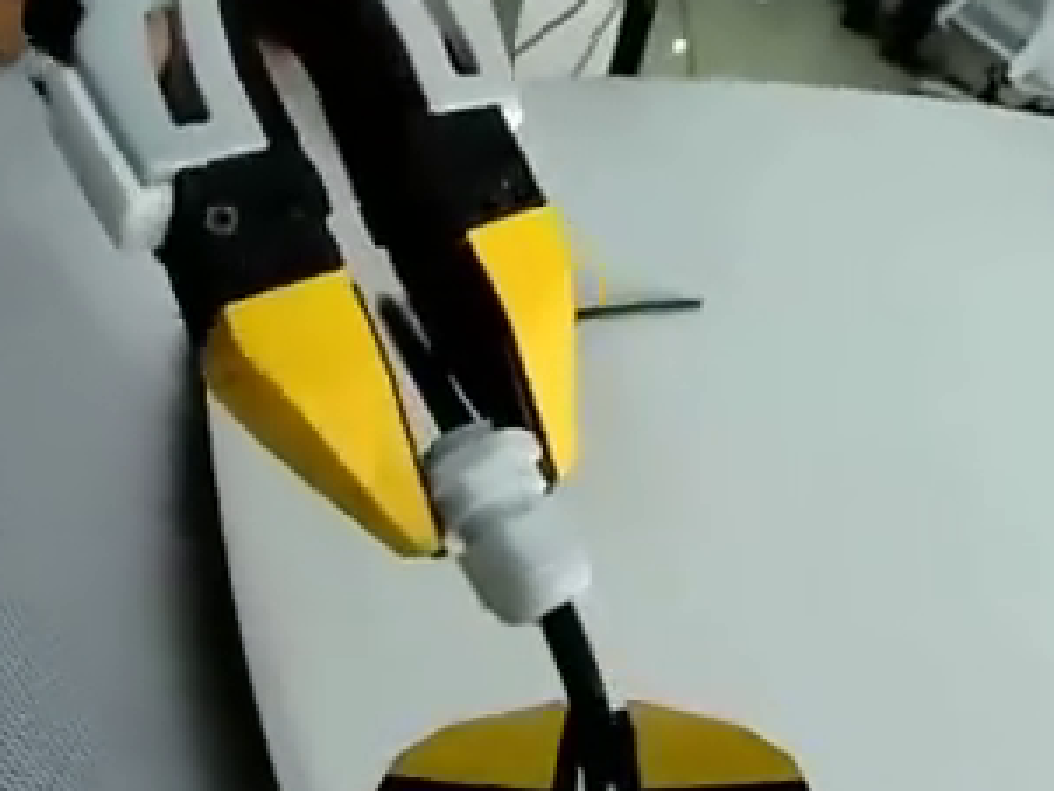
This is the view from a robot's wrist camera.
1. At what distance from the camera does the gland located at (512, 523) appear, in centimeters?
11.3 centimeters
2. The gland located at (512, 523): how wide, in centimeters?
1.9 centimeters
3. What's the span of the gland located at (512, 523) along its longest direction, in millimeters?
32 millimeters
